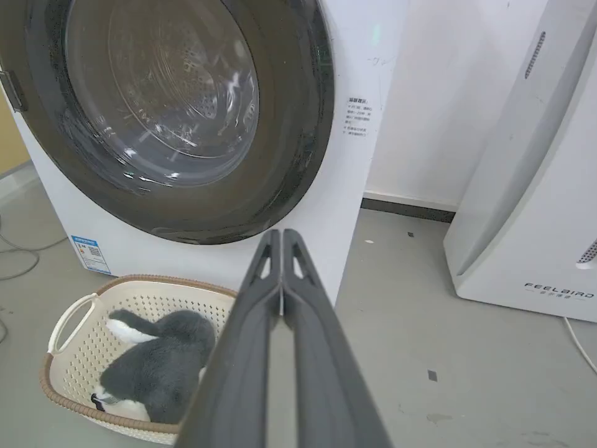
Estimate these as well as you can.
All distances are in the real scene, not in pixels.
Point 471,366 and point 411,150 sit about fifty-seven centimetres from each other.
The camera sees point 411,150 at a depth of ninety-one centimetres.
Point 130,236 has a depth from the camera of sixty centimetres.
Point 68,141 lies at a distance from point 247,248 of about thirty-four centimetres.
